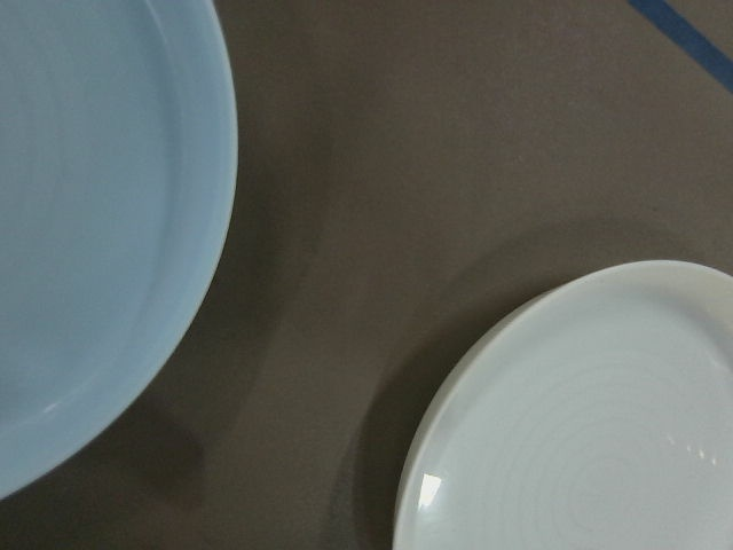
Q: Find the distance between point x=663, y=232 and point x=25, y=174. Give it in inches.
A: About 8.7 in, straight-line.
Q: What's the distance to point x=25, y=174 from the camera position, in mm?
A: The depth is 141 mm.
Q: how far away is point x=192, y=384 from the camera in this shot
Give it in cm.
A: Roughly 16.6 cm from the viewpoint.
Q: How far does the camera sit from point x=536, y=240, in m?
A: Close to 0.198 m.
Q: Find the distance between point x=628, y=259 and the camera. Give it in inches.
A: Approximately 8.3 in.
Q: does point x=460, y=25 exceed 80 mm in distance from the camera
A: yes
